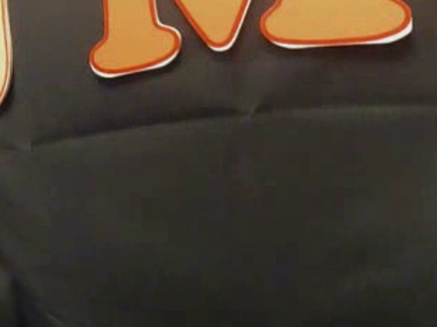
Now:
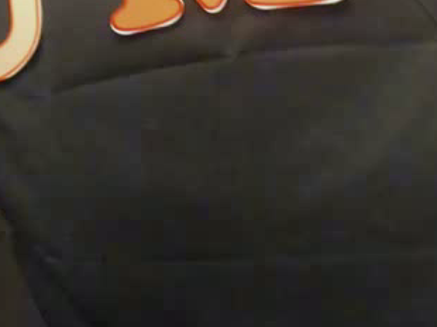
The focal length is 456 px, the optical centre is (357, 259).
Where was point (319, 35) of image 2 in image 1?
[367, 90]
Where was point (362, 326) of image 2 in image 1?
out of view
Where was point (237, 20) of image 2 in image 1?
[254, 63]
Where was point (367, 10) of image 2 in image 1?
[435, 55]
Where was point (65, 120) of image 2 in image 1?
[50, 179]
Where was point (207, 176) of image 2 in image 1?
[221, 263]
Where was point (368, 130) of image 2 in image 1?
[428, 219]
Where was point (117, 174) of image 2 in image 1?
[114, 248]
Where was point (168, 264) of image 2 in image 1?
out of view
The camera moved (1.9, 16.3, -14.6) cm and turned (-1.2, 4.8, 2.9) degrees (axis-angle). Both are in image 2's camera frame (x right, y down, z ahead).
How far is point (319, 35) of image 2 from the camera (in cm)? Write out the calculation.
In image 1: (367, 90)
Lens distortion: too large to triangulate
Depth ≈ 59.9 cm
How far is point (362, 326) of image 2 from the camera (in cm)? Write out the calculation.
In image 1: out of view, so can't triangulate
Depth ≈ 88.4 cm
